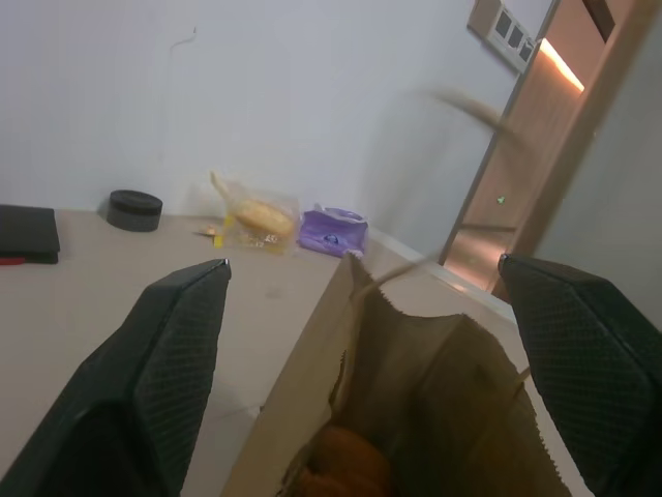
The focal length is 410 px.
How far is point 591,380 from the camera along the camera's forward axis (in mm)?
68

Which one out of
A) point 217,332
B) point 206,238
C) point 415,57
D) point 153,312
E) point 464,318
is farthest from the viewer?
point 415,57

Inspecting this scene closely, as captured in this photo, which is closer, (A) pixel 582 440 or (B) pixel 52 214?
(A) pixel 582 440

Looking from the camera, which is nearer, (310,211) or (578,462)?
(578,462)

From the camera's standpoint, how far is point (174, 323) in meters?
0.069

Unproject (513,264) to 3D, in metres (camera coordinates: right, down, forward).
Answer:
(0.044, 0.004, 0.098)

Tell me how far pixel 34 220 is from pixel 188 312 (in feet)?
1.628

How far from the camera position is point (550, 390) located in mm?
81

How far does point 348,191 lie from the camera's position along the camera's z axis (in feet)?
2.989

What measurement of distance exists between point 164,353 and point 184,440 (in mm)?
18

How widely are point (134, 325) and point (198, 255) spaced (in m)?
0.499

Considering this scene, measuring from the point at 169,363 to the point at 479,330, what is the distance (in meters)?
0.142

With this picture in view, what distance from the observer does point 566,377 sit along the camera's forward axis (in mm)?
74

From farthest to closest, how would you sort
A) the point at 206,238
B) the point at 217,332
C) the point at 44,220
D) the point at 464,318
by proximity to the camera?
1. the point at 206,238
2. the point at 44,220
3. the point at 464,318
4. the point at 217,332

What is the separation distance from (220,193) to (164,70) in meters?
0.185

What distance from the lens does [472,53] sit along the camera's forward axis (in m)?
0.960

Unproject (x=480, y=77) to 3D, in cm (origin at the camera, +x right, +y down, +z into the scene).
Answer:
(37.8, -43.7, 102.7)

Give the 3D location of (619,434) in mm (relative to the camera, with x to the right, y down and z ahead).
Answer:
(44, 29, 62)

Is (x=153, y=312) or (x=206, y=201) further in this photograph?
(x=206, y=201)

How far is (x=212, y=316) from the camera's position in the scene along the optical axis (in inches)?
3.51

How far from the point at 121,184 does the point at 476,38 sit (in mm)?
838

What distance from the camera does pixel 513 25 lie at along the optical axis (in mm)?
996

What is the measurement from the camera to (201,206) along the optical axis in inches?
26.56
